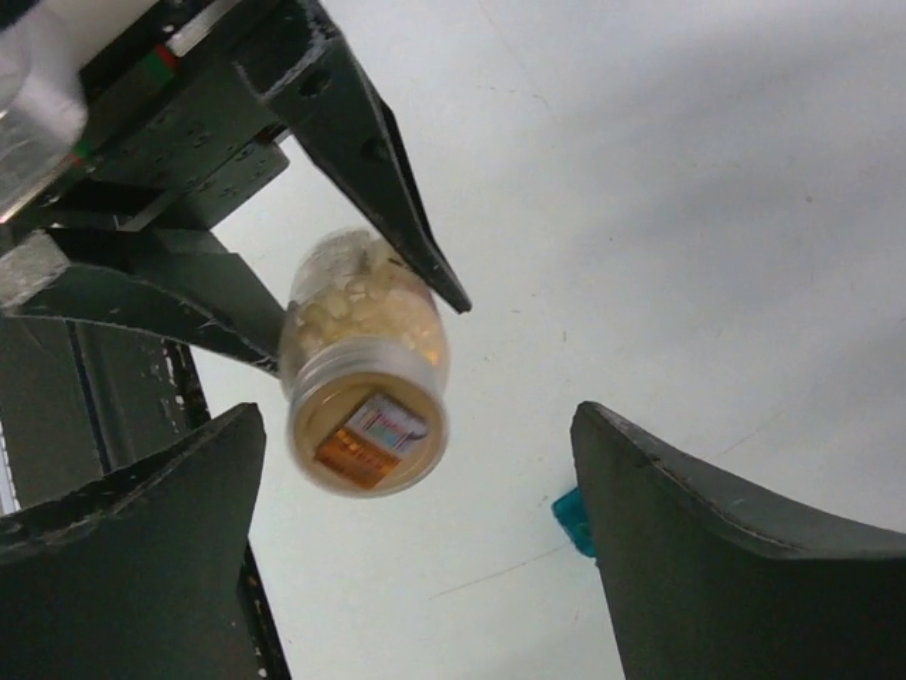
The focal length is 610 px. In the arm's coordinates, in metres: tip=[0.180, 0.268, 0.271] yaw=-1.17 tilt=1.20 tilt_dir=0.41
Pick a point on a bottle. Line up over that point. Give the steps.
Bottle: at (363, 367)
Where the gripper would land: (417, 412)
Offset right in the picture ≈ -0.012 m
Offset up in the picture ≈ 0.007 m
Picture right, in the arm's axes = (cos(yaw), sin(yaw)) = (cos(-1.17), sin(-1.17)) = (0.390, -0.921)
Picture up, in the arm's axes = (-sin(yaw), cos(yaw)) = (0.921, 0.390)
Move = offset right × picture right + offset up × picture up = -0.012 × (0.390, -0.921) + 0.007 × (0.921, 0.390) = (0.002, 0.014) m
New position = tip + move = (0.180, 0.268) + (0.002, 0.014) = (0.182, 0.282) m
Length of the move = √(0.002² + 0.014²) = 0.014 m
Lined up before moving (within 0.02 m)? 0.014 < 0.02, so yes
